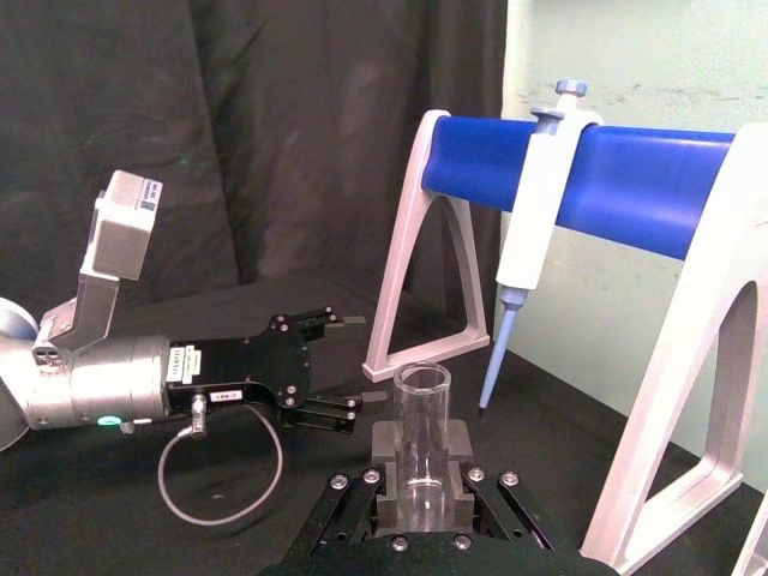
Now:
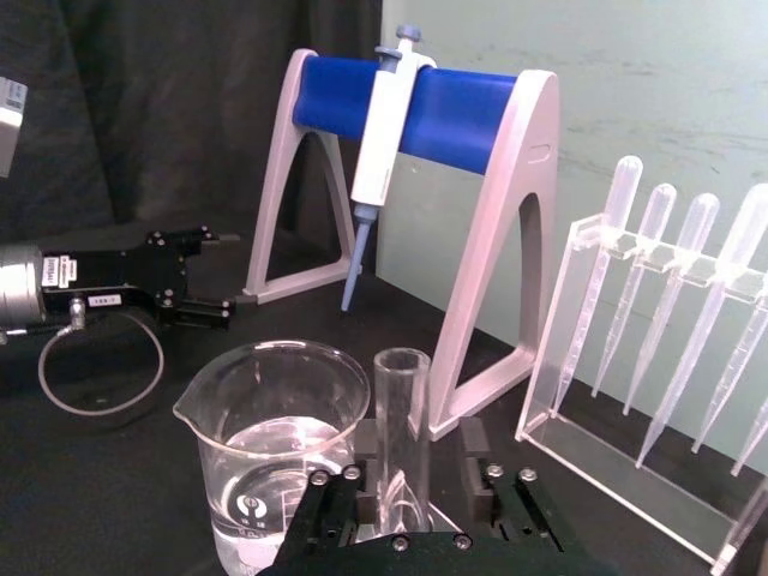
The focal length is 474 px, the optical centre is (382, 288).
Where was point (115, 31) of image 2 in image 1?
[248, 104]
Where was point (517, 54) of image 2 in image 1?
[670, 93]
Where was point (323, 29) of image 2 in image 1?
[444, 84]
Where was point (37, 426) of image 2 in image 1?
[156, 523]
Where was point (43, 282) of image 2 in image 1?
[168, 377]
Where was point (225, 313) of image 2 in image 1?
[350, 415]
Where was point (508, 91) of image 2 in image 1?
[717, 154]
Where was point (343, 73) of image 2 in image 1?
[484, 135]
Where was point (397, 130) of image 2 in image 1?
[557, 201]
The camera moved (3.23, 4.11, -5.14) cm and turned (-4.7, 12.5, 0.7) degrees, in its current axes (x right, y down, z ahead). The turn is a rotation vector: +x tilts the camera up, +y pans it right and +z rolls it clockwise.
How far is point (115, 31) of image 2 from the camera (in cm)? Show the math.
In image 1: (248, 104)
Lens distortion: small
Without the rotation = (248, 104) rotated by (4.7, -12.5, -0.7) degrees = (116, 40)
Shift in y = 40 − 31 = 9 px, too small to triangulate
Depth by eye ≈ 65.2 cm
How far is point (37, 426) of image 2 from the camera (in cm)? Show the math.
In image 1: (156, 523)
Lens distortion: small
Without the rotation = (156, 523) rotated by (4.7, -12.5, -0.7) degrees = (28, 509)
Shift in y = 509 − 426 = 83 px
Pixels from centre = 509 − 288 = 221 px
Depth = (focal length × move down − pixels from centre × move ahead) ÷ shift = (474 × 4.11 − 221 × (-5.14)) ÷ 83 = (1948.14 − (-1135.94)) ÷ 83 = 3084.08 ÷ 83 = 37.2 cm
